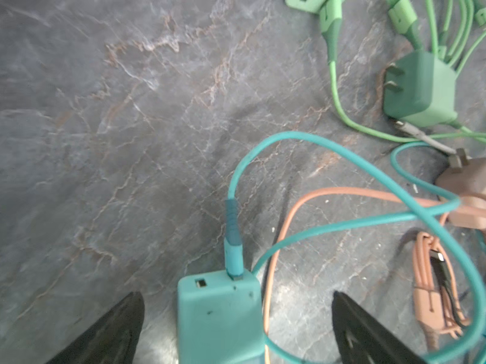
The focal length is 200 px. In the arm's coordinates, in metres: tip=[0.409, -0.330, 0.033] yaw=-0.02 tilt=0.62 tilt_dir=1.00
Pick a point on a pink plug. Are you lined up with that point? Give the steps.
Pink plug: at (472, 186)
Where the gripper would land, going straight down: (238, 299)
Offset right in the picture ≈ 0.207 m
Offset up in the picture ≈ 0.051 m
Picture right, in the arm's axes = (cos(yaw), sin(yaw)) = (cos(-0.02), sin(-0.02)) = (1.000, -0.020)
Picture up, in the arm's axes = (-sin(yaw), cos(yaw)) = (0.020, 1.000)
Move = offset right × picture right + offset up × picture up = 0.207 × (1.000, -0.020) + 0.051 × (0.020, 1.000) = (0.208, 0.047) m
New position = tip + move = (0.409, -0.330) + (0.208, 0.047) = (0.617, -0.283) m
Distance to move = √(0.208² + 0.047²) = 0.213 m
Lined up (within 0.02 m)? 0.213 ≥ 0.02, so no
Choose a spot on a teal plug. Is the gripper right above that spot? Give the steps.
Teal plug: at (219, 318)
Where the gripper would land, going straight down: (238, 299)
Offset right in the picture ≈ -0.010 m
Offset up in the picture ≈ -0.005 m
Picture right, in the arm's axes = (cos(yaw), sin(yaw)) = (cos(-0.02), sin(-0.02)) = (1.000, -0.020)
Picture up, in the arm's axes = (-sin(yaw), cos(yaw)) = (0.020, 1.000)
Move = offset right × picture right + offset up × picture up = -0.010 × (1.000, -0.020) + (-0.005) × (0.020, 1.000) = (-0.010, -0.005) m
New position = tip + move = (0.409, -0.330) + (-0.010, -0.005) = (0.399, -0.335) m
Distance to move = √((-0.010)² + (-0.005)²) = 0.011 m
Lined up (within 0.02 m)? 0.011 < 0.02, so yes
